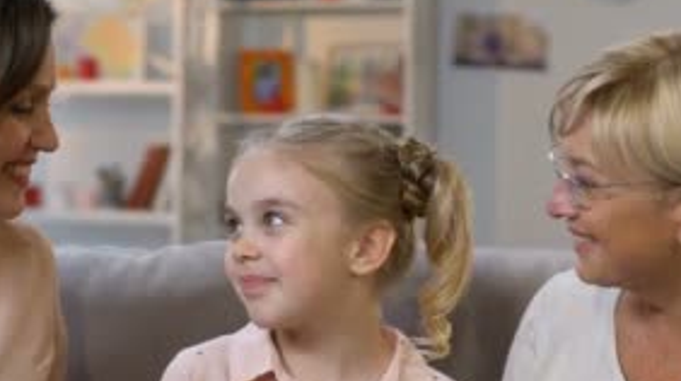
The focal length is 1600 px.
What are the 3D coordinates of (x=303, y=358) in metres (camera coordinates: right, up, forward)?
(-0.04, -0.18, 1.73)

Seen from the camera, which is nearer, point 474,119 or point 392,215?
point 392,215

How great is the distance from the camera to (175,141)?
17.5 ft

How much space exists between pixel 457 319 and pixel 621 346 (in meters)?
0.30

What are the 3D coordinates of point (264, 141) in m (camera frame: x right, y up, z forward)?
(-0.08, 0.05, 1.74)

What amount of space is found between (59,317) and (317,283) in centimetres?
35

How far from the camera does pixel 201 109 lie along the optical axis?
5.60 meters

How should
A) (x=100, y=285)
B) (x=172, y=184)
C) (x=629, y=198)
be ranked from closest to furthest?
(x=629, y=198), (x=100, y=285), (x=172, y=184)

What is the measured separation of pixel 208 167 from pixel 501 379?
11.9ft

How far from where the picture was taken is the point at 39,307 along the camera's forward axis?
1782mm

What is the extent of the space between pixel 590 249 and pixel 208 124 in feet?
13.0

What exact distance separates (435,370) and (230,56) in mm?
3616

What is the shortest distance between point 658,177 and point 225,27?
12.7ft

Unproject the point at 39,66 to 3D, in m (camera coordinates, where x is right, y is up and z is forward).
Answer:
(-0.32, 0.13, 1.69)

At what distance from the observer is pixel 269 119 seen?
5332mm

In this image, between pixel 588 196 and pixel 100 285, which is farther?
pixel 100 285

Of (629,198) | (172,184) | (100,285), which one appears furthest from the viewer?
(172,184)

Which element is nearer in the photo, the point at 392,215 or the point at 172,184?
the point at 392,215

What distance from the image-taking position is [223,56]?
537 cm

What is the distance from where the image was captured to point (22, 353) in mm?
1728

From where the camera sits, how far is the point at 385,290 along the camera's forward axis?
177 centimetres

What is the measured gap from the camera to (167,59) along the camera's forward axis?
5.62 metres

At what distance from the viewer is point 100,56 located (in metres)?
5.55
